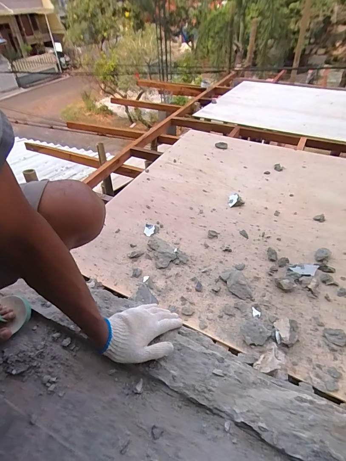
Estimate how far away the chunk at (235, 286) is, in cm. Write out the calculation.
Edges: (228, 269), (250, 299)
Real span ~ 12.0 cm
Apparent span = sqrt((250 - 228)**2 + (299 - 269)**2) = 37 px
Focal length ~ 270 px
Depth = focal length * real span / apparent span = 270 * 12.0 / 37 = 87.6 cm
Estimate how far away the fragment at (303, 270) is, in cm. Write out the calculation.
Edges: (288, 269), (316, 270)
Real span ~ 9.0 cm
Apparent span = sqrt((316 - 288)**2 + (270 - 269)**2) = 28 px
Depth = focal length * real span / apparent span = 270 * 9.0 / 28 = 86.8 cm
